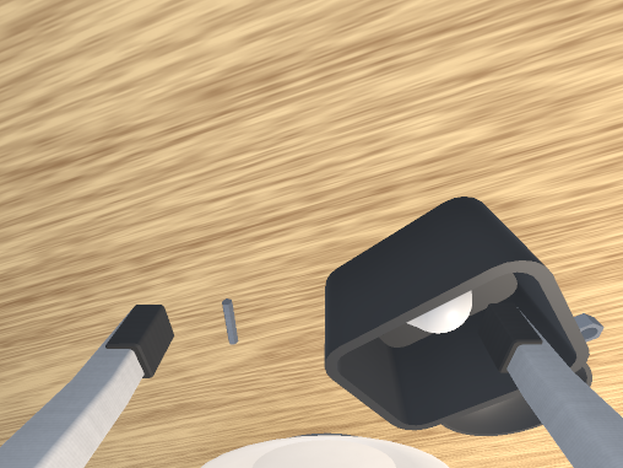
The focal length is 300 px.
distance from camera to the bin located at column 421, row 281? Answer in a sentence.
The depth is 11.7 cm.

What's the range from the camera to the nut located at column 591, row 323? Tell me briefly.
Somewhere near 16.9 cm.

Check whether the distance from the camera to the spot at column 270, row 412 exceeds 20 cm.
yes

